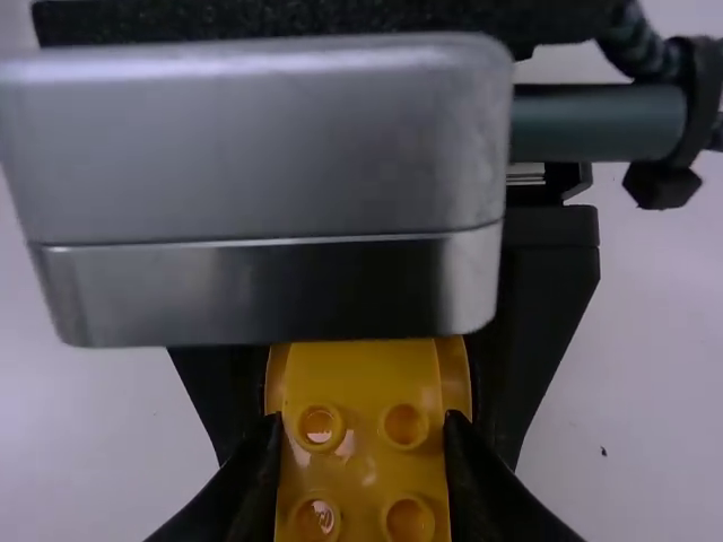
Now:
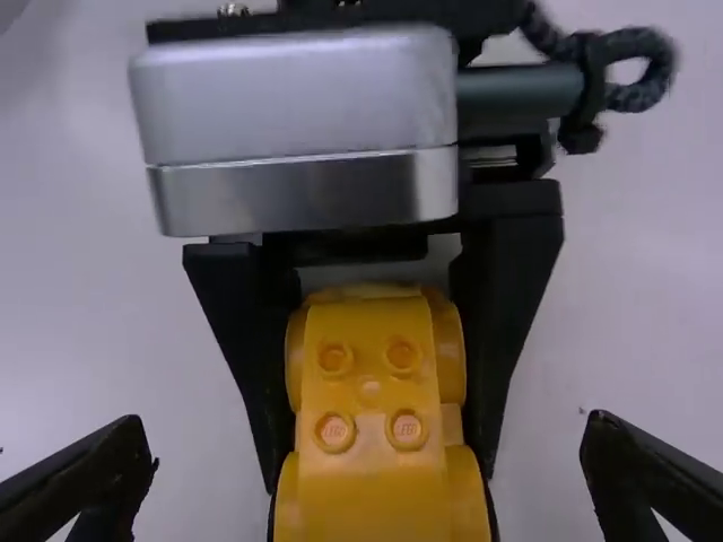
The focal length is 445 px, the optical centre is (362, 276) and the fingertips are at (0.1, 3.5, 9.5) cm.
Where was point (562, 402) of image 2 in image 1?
[582, 441]
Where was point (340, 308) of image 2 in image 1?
[328, 349]
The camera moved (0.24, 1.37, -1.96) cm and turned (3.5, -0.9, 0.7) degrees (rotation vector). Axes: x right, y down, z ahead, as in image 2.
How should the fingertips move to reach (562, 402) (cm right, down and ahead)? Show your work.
Match in image 1: (582, 441)
Lens distortion: small
With the camera's turn undone = (582, 441) rotated by (-3.5, 0.9, -0.7) degrees = (599, 471)
Shift in y = 471 - 402 = 69 px
Pixels from centre = 471 - 276 = 195 px
Depth = (focal length * move down - pixels from centre * move ahead) / shift = (445 * 1.37 - 195 * (-1.96)) / 69 = (609.65 - (-382.2)) / 69 = 991.85 / 69 = 14.4 cm
Right of the camera = (x - centre x) * depth / focal length = (562 - 362) * 14.4 / 445 = 6.5 cm
Down from the camera = (y - centre y) * depth / focal length = (402 - 276) * 14.4 / 445 = 4.1 cm
Offset = (right, down, depth) - fingertips = (6.5, 4.1, 14.4) - (0.1, 3.5, 9.5) = (6.4, 0.6, 4.9) cm
If I closed now, would that point be between the fingertips? no
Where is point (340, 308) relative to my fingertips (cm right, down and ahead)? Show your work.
Match in image 1: (328, 349)
Lens distortion: small
With the camera's turn undone = (328, 349) rotated by (-3.5, 0.9, -0.7) degrees = (336, 378)
Shift in y = 378 - 308 = 70 px
Pixels from centre = 378 - 276 = 102 px
Depth = (focal length * move down - pixels from centre * move ahead) / shift = (445 * 1.37 - 102 * (-1.96)) / 70 = (609.65 - (-199.92)) / 70 = 809.57 / 70 = 11.6 cm
Right of the camera = (x - centre x) * depth / focal length = (340 - 362) * 11.6 / 445 = -0.6 cm
Down from the camera = (y - centre y) * depth / focal length = (308 - 276) * 11.6 / 445 = 0.8 cm
Offset = (right, down, depth) - fingertips = (-0.6, 0.8, 11.6) - (0.1, 3.5, 9.5) = (-0.7, -2.7, 2.1) cm
If I closed now, would that point be between the fingertips? no
